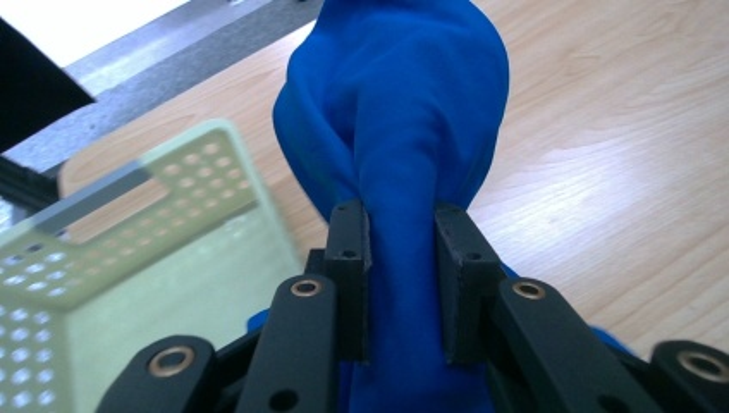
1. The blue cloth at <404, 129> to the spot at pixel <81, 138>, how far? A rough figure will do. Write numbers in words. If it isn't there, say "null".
One hundred seventy-one centimetres
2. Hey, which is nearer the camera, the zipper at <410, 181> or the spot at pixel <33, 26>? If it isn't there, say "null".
null
